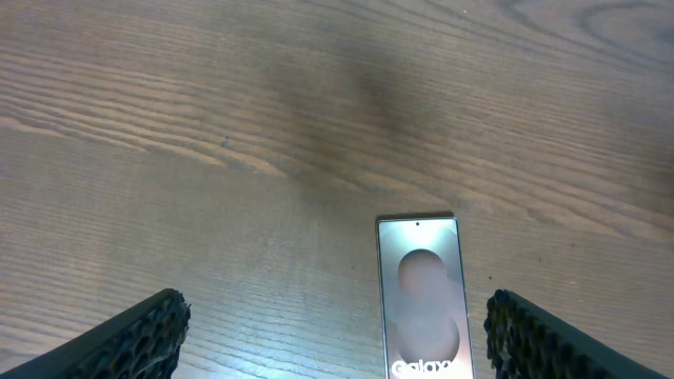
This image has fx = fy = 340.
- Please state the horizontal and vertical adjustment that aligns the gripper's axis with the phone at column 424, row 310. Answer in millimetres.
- right 76 mm, down 158 mm
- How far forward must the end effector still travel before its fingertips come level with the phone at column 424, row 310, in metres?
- approximately 0.15 m
